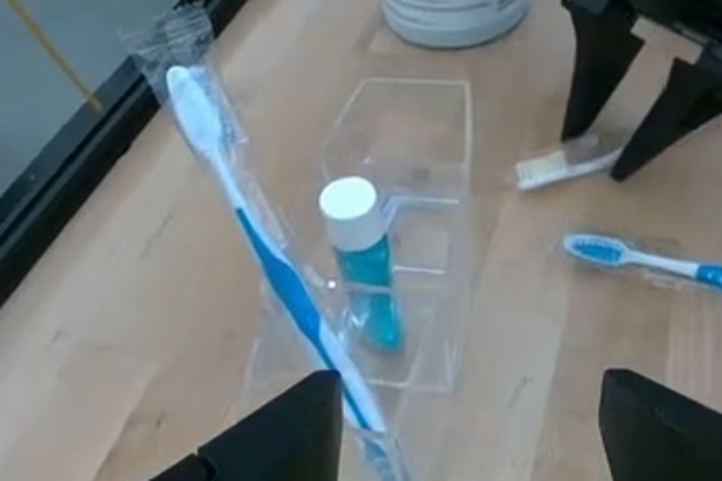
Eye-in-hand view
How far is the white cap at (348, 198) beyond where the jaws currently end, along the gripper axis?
6.0 in
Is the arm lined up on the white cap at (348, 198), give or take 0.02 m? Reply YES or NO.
NO
